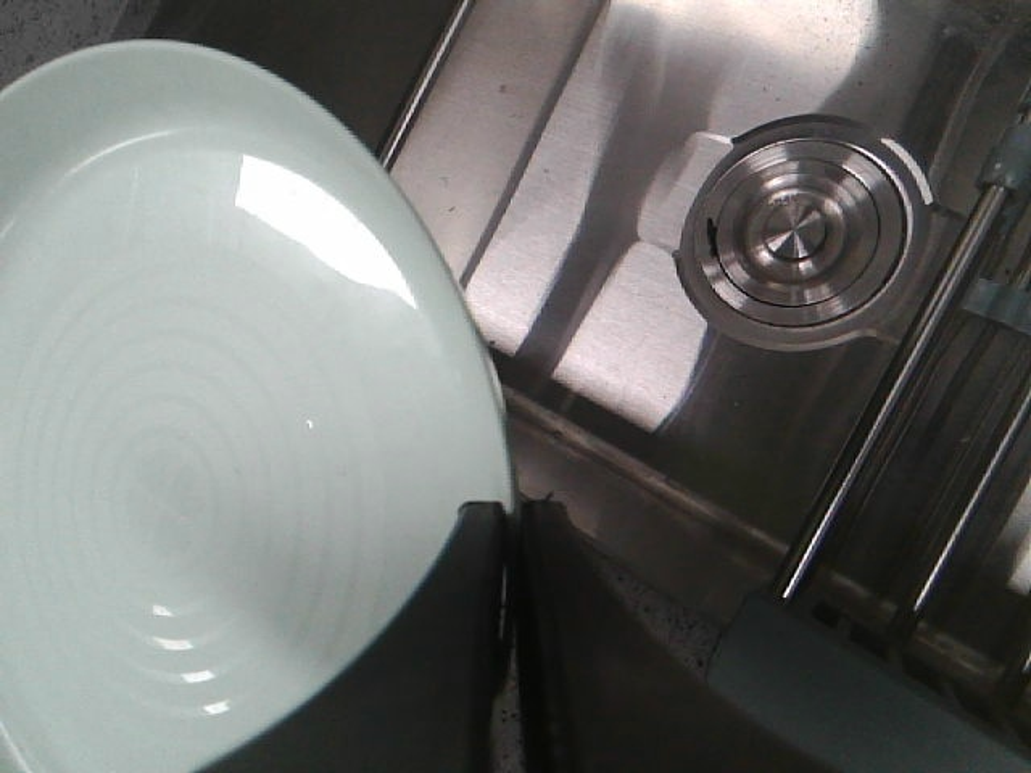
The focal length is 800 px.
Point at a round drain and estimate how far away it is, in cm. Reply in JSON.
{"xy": [799, 226], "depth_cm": 44.1}
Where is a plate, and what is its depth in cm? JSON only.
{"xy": [252, 430], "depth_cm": 15.5}
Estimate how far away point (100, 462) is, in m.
0.168
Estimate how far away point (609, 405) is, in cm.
47.9
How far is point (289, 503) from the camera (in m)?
0.153
